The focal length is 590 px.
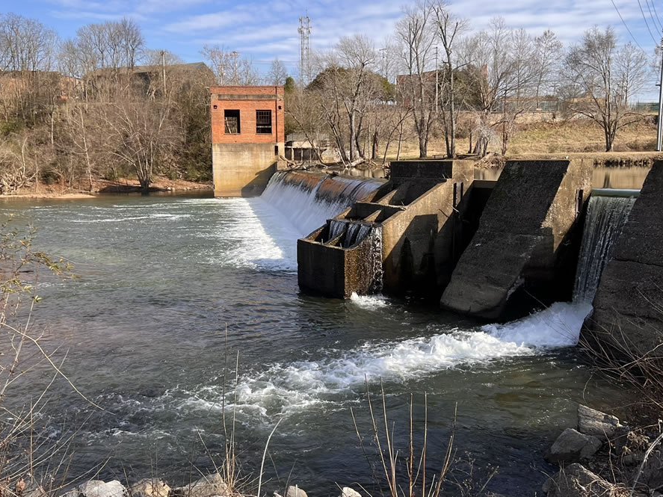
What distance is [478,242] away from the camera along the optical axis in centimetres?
1212

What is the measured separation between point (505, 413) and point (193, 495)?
160 inches

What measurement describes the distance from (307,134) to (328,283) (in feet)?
108

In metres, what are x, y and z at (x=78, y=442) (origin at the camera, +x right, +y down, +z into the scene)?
(-2.80, 2.14, 6.41)

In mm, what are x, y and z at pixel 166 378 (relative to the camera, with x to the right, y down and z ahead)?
(-2330, 1833, 8258)

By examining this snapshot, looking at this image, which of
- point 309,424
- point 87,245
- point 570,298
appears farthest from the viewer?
point 87,245

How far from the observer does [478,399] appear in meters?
7.71

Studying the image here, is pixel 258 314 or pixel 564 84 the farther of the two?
pixel 564 84

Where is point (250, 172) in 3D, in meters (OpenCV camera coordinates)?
(-5.50, -5.13, 39.74)

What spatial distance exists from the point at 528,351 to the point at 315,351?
3.32 m

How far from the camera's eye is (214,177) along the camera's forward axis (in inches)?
1548

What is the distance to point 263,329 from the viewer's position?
10563mm

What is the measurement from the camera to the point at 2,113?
47908 millimetres

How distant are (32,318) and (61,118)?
3863 cm

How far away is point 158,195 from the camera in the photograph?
38907 millimetres

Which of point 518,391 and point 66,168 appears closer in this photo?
point 518,391

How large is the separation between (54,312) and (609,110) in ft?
110

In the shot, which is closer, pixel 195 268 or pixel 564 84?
pixel 195 268

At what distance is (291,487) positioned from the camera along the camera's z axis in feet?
17.1

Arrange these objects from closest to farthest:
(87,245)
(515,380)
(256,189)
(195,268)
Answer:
(515,380)
(195,268)
(87,245)
(256,189)

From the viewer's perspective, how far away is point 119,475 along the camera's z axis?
5.75 meters

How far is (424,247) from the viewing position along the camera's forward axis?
13486 millimetres

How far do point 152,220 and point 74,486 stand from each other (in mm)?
21361
